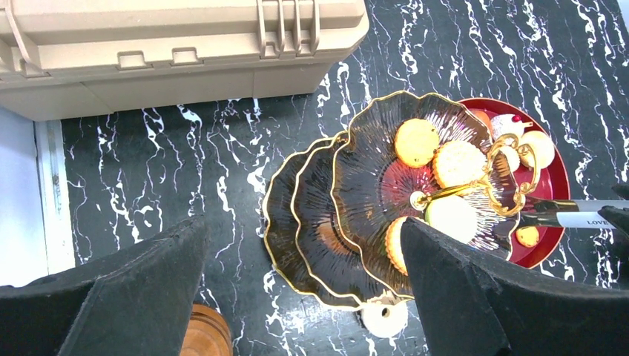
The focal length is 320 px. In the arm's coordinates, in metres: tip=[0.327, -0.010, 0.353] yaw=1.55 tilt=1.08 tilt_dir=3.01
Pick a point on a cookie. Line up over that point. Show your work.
Cookie: pixel (415, 136)
Spot straight below the gripper: (259, 235)
Offset right in the picture ≈ 0.114 m
Offset up in the picture ≈ 0.077 m
Picture right, in the arm's axes = (cos(yaw), sin(yaw)) = (cos(1.55), sin(1.55)) = (0.021, 1.000)
Picture up, in the arm's axes = (-sin(yaw), cos(yaw)) = (-1.000, 0.021)
Move = offset right × picture right + offset up × picture up = 0.114 × (0.021, 1.000) + 0.077 × (-1.000, 0.021) = (-0.075, 0.116) m
Target = tip + move = (0.327, -0.010) + (-0.075, 0.116) = (0.252, 0.106) m
Distance to move = √((-0.075)² + 0.116²) = 0.138 m
Already lined up (within 0.02 m)? 0.138 ≥ 0.02, so no
